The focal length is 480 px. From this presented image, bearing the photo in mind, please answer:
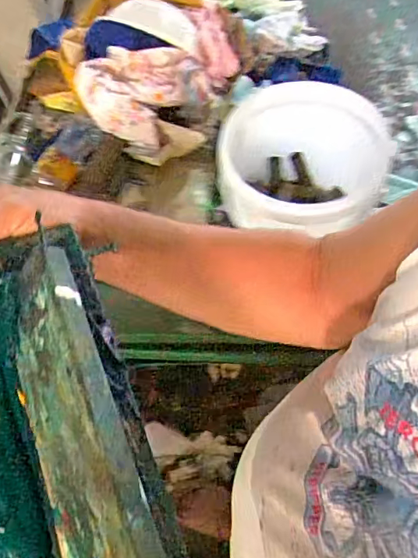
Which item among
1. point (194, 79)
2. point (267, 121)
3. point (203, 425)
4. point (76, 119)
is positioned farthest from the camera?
point (203, 425)

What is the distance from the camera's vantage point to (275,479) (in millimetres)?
416

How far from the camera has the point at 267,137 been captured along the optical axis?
689mm

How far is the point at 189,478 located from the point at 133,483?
1.283m

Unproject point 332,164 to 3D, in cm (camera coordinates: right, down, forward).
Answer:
(18.9, -17.5, 73.1)

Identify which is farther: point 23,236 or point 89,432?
point 23,236

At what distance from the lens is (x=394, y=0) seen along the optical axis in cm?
102.5

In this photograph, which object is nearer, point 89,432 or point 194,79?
point 89,432

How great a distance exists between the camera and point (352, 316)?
41.3cm

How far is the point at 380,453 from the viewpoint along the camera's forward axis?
305mm

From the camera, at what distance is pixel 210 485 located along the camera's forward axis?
1435 mm

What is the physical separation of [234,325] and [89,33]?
1.782 feet

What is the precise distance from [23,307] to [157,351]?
373 millimetres

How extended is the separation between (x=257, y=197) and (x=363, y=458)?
1.007ft

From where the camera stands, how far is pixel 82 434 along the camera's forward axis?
0.272m

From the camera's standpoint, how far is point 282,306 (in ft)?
1.436

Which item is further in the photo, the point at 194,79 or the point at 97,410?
the point at 194,79

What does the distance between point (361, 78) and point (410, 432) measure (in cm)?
77.8

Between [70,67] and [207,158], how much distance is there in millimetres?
265

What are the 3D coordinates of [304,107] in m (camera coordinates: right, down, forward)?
(0.132, -0.237, 0.657)

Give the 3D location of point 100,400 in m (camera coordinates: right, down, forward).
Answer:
(-0.062, 0.069, 0.276)

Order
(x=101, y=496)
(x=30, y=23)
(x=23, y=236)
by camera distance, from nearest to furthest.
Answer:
(x=101, y=496)
(x=23, y=236)
(x=30, y=23)

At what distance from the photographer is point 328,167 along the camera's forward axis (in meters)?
0.733
